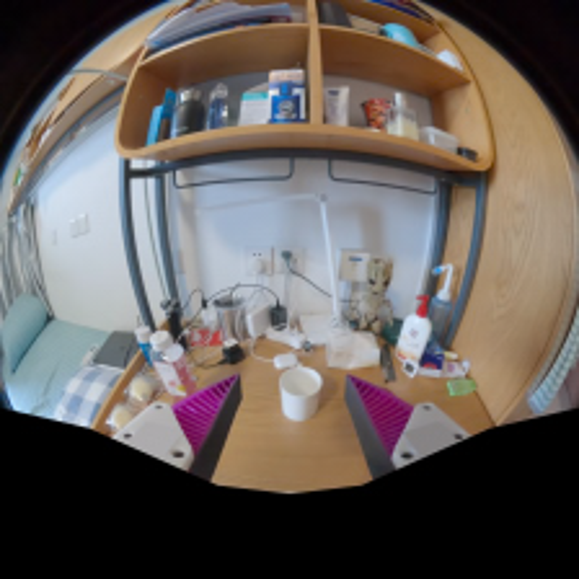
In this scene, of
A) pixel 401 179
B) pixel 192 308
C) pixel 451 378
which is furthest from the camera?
pixel 192 308

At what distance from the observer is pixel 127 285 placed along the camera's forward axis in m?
0.712

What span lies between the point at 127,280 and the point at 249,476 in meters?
0.783

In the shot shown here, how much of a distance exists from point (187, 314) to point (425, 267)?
82.2cm

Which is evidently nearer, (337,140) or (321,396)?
(337,140)

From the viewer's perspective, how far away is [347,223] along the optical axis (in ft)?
2.000

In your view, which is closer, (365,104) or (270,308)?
(365,104)

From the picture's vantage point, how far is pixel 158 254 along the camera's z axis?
652mm

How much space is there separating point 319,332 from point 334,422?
287 mm

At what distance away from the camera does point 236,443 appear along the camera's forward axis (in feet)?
1.112

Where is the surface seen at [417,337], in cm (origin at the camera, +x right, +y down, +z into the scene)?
(30.6, 11.7, 47.4)

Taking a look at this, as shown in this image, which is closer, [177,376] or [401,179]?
[177,376]

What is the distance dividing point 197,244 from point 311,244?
1.124ft

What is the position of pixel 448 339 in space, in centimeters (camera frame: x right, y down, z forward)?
(45.4, 14.7, 51.8)

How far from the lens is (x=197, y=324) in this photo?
0.690 meters

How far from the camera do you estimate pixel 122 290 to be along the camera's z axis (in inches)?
28.33

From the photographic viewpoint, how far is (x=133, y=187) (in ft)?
1.844

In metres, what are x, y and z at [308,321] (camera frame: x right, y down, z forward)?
(0.057, 0.101, 0.682)

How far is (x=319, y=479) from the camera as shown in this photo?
10.55 inches

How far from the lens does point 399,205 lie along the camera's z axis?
1.898 feet

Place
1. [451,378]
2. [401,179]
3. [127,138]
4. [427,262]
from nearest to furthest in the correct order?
1. [127,138]
2. [451,378]
3. [401,179]
4. [427,262]

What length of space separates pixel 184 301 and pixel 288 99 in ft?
2.215

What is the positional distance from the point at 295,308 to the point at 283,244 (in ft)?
0.694
